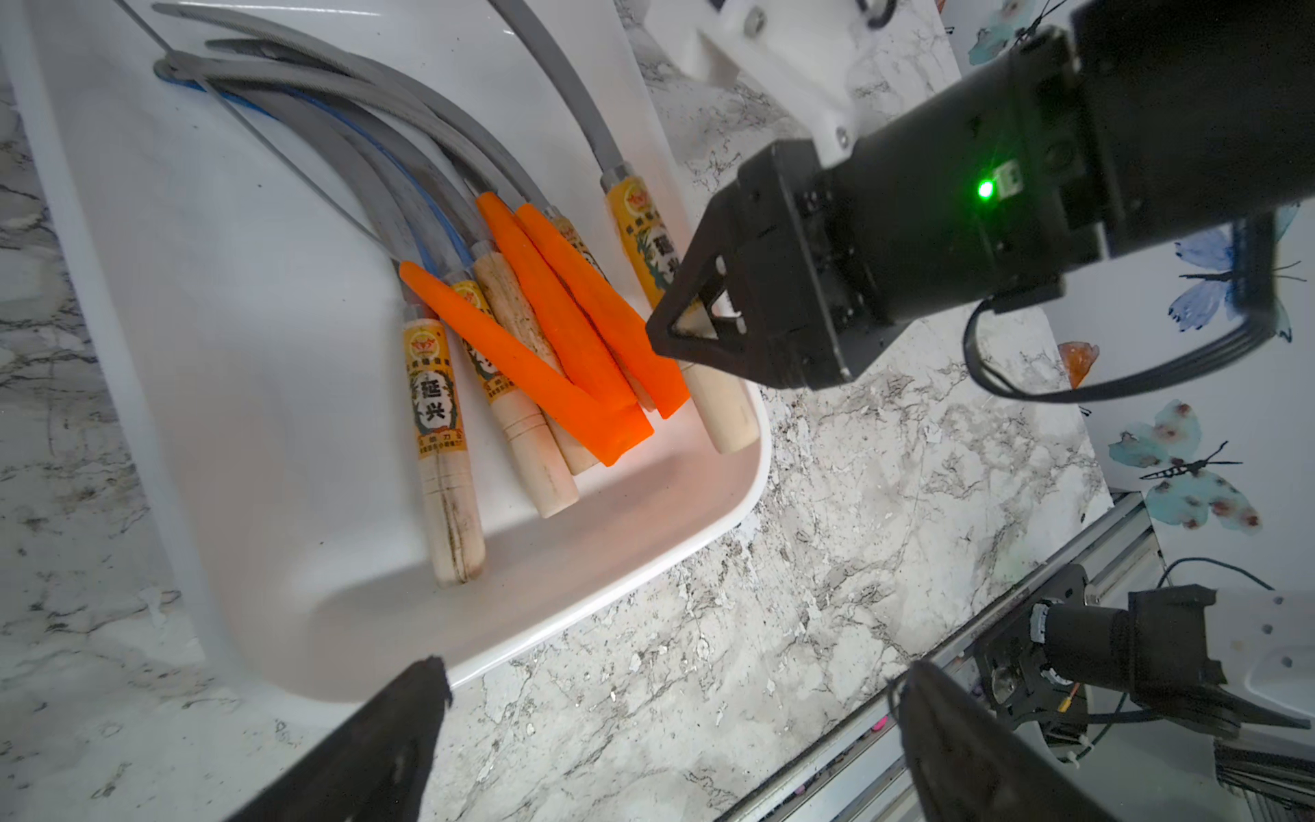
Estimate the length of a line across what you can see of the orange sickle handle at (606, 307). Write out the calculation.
Real size ~ 14.5 cm
Endpoints: (527, 203), (681, 405)
Apparent size = sqrt((681 - 527)**2 + (405 - 203)**2) = 254 px
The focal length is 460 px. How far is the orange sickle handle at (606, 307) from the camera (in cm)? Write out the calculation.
Depth = focal length * real size / apparent size = 460 * 14.5 / 254 = 26.3 cm
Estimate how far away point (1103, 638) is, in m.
0.381
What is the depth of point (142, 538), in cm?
19.4
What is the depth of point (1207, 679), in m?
0.323
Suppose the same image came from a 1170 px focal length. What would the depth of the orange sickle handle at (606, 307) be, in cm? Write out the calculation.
Depth = focal length * real size / apparent size = 1170 * 14.5 / 254 = 66.8 cm
